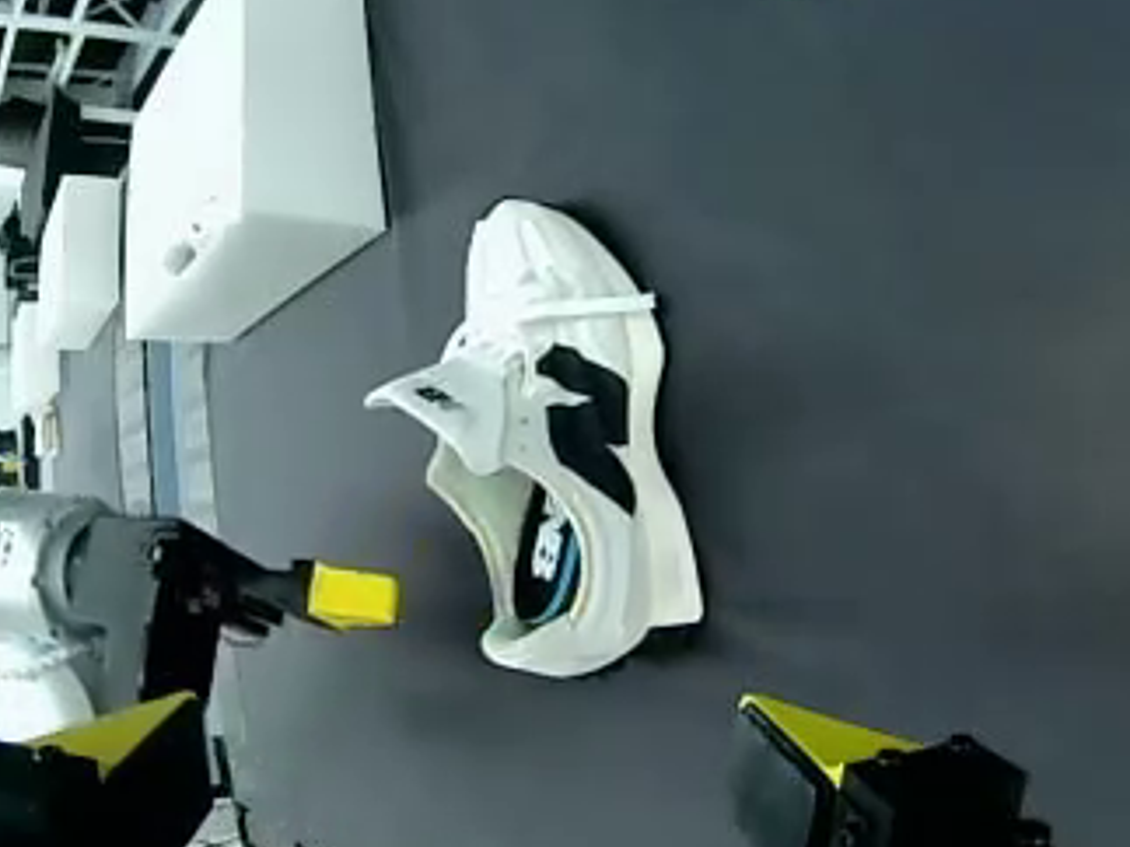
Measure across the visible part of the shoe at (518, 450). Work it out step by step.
True span ≈ 14.2 cm
Edges: (435, 490), (659, 384)
Span in pixels = sqrt((659 - 435)^2 + (490 - 384)^2) = 248 px
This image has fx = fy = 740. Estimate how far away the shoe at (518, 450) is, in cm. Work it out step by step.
Distance from the camera = focal length * true span / span in pixels = 740 * 14.2 / 248 = 42.4 cm
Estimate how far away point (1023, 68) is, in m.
0.24
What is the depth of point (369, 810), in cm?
70.7
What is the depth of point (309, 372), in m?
0.75
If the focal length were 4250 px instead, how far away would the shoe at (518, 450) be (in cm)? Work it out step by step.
Distance from the camera = focal length * true span / span in pixels = 4250 * 14.2 / 248 = 243.3 cm
